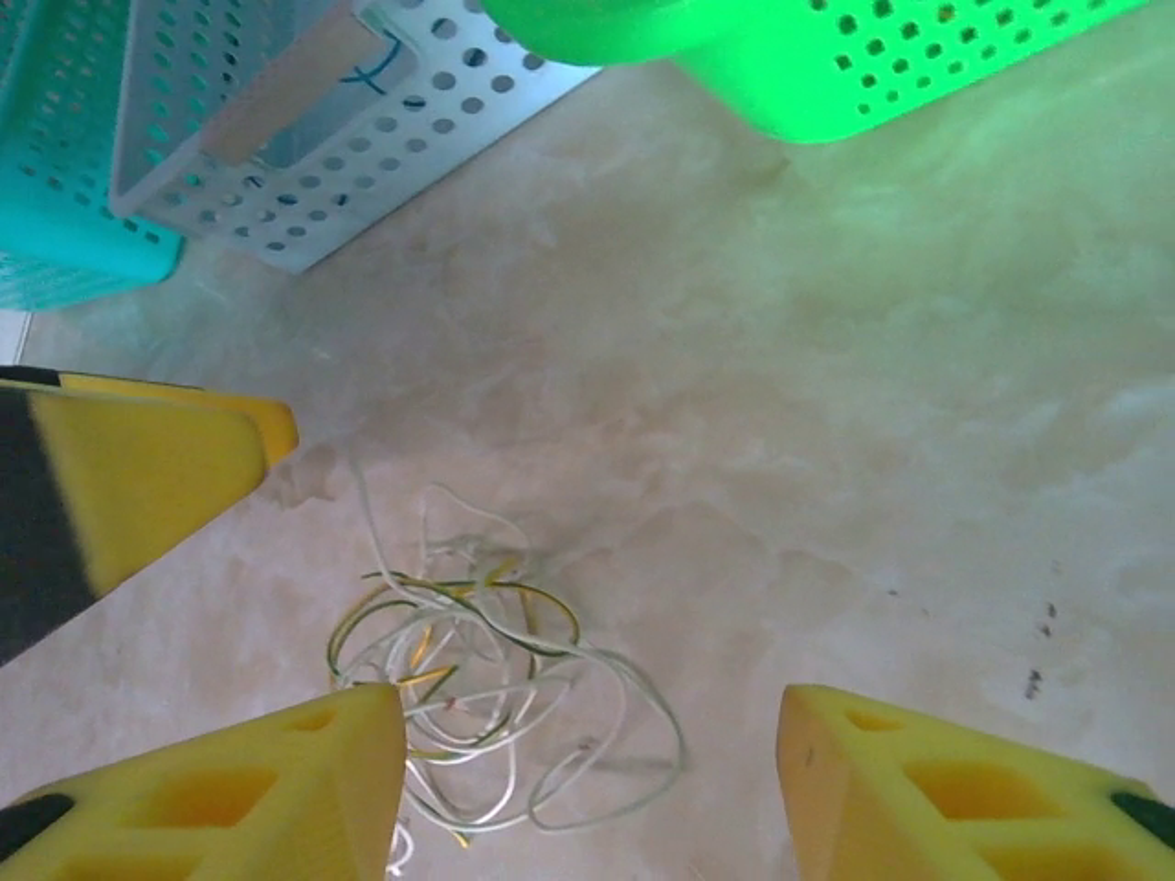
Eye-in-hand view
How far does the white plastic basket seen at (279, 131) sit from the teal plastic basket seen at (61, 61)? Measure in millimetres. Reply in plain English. The Euclidean distance from the teal plastic basket seen at (61, 61) to the white plastic basket seen at (279, 131) measures 159 millimetres.
